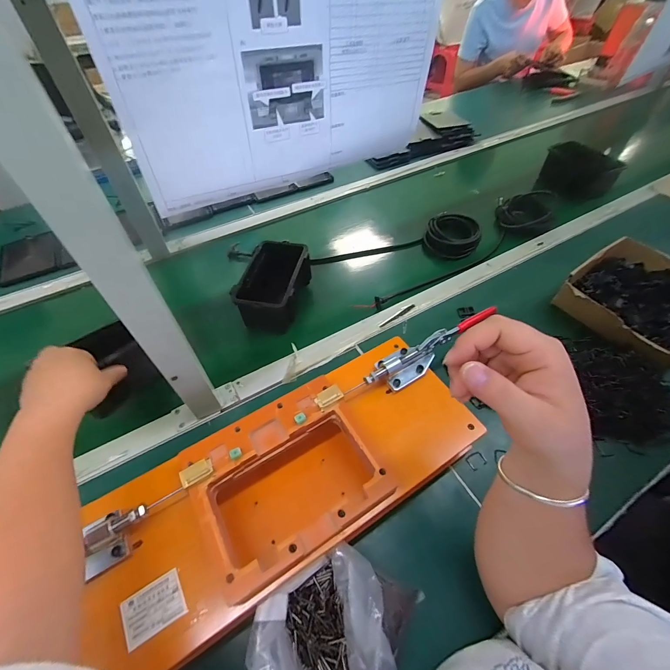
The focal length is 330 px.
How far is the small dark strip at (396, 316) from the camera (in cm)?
63.0
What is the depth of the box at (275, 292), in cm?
63.4
